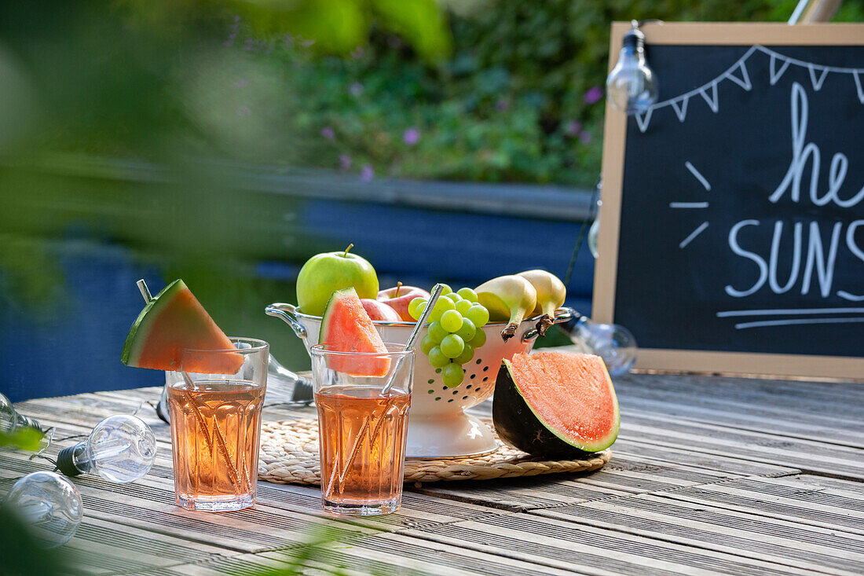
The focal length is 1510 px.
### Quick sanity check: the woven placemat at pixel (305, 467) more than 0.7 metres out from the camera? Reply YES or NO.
YES

